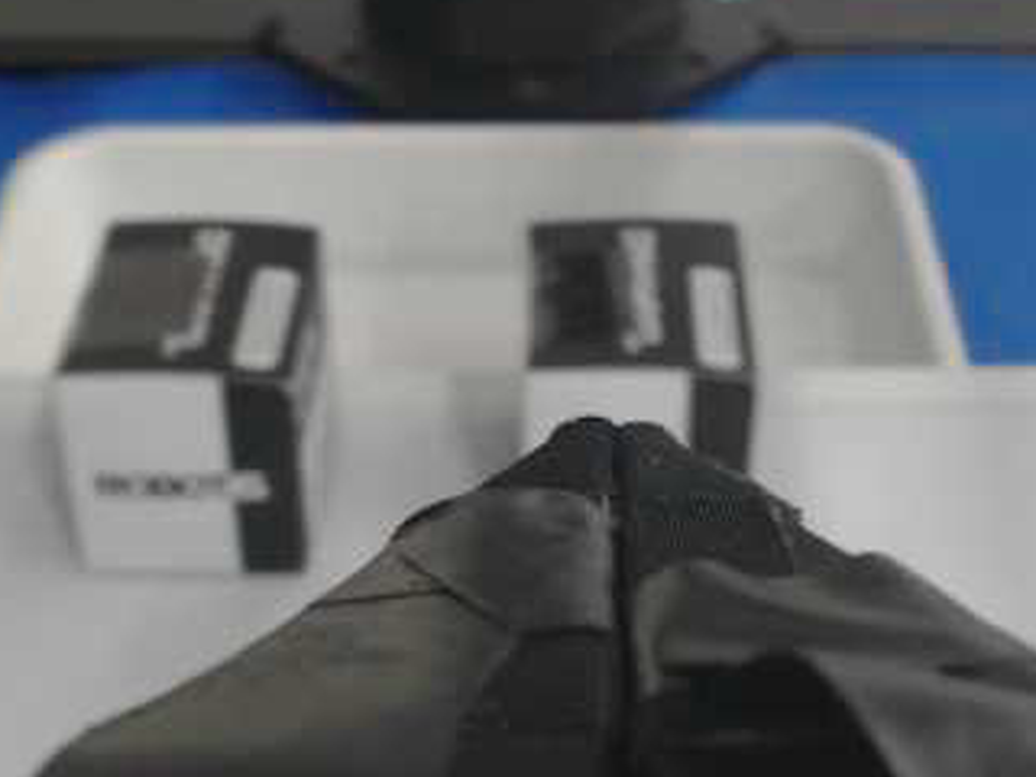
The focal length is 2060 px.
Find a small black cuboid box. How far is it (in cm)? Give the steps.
Location: (642, 338)
Edge pixels: (533, 337), (753, 347)
Apparent size = sqrt((753 - 533)**2 + (347 - 337)**2) = 220 px
Actual size ~ 4.7 cm
Distance from the camera = focal length * actual size / apparent size = 2060 * 4.7 / 220 = 44.0 cm
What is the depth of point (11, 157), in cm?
73.1
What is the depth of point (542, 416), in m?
0.43
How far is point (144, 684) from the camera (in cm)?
42.6
